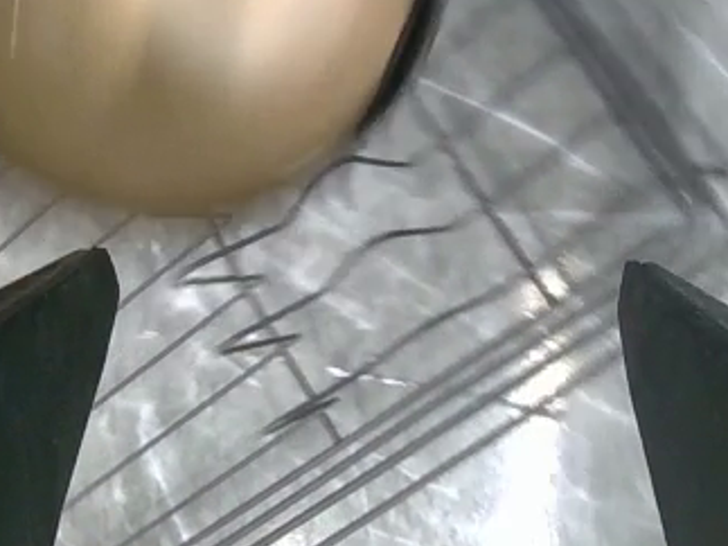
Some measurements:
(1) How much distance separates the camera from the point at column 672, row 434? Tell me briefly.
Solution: Roughly 12.2 cm from the viewpoint.
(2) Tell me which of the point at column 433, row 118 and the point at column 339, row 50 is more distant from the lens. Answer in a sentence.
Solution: It would be the point at column 433, row 118.
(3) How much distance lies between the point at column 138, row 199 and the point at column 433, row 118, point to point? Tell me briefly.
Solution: approx 21.8 cm
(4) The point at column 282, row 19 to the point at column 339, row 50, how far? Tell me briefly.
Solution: Estimated: 1.3 cm.
